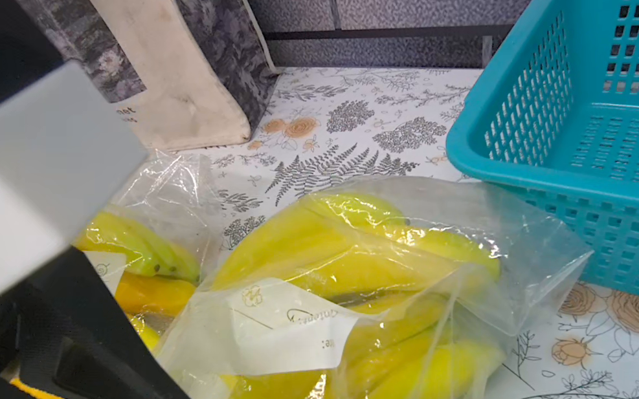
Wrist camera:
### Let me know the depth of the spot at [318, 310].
I'd estimate 19.7 cm.

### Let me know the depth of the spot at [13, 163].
I'd estimate 7.3 cm.

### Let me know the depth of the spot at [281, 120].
I'd estimate 56.8 cm.

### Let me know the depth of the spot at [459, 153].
I'd estimate 25.7 cm.

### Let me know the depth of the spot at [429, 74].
I'd estimate 55.1 cm.

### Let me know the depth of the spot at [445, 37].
I'd estimate 57.4 cm.

